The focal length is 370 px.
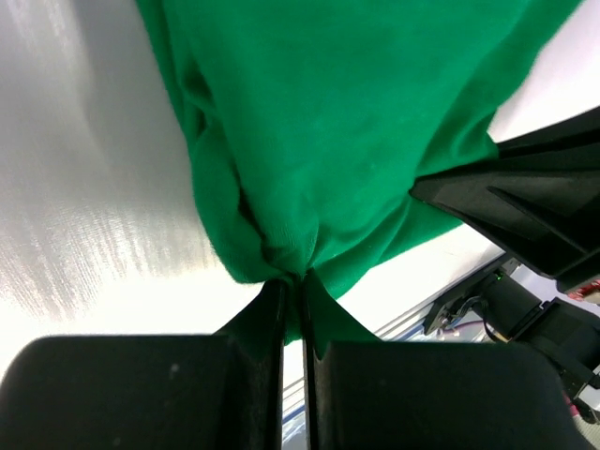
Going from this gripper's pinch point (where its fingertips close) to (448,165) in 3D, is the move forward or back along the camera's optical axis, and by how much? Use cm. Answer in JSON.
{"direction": "forward", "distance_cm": 2.5}

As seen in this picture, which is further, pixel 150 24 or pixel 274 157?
pixel 274 157

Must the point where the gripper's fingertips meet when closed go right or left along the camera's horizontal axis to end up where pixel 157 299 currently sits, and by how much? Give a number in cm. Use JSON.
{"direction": "left", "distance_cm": 5.5}

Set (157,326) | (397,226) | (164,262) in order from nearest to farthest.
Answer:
(164,262) < (157,326) < (397,226)

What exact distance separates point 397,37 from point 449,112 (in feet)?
0.177

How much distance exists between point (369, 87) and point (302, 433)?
1.311 feet

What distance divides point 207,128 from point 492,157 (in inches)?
5.25

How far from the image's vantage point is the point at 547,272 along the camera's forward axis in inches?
6.90

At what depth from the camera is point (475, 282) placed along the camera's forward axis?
0.435 meters

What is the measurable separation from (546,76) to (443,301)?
0.831 feet

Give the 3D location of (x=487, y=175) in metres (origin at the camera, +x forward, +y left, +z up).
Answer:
(0.165, -0.084, 0.023)

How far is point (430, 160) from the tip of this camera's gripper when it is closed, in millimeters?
82

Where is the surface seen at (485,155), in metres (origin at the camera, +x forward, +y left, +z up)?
(0.171, -0.086, 0.034)

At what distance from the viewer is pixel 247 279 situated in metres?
0.131

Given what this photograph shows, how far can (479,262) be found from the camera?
1.422ft

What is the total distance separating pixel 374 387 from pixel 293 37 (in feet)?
0.298

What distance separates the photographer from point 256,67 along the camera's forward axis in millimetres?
95

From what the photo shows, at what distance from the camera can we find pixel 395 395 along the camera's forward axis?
0.103ft

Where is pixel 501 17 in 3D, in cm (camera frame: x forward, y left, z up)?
(12.4, -6.8, 7.1)

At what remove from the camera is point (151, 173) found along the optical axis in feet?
0.371

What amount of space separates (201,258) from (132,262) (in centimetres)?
2.7

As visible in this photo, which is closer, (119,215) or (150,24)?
(150,24)

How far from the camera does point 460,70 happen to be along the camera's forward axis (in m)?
0.136

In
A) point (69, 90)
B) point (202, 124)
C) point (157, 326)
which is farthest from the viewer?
point (157, 326)

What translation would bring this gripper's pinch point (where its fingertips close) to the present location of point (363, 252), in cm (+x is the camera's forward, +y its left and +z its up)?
(2.9, -3.3, 0.6)

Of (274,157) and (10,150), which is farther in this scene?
(274,157)

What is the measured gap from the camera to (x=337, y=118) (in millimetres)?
122
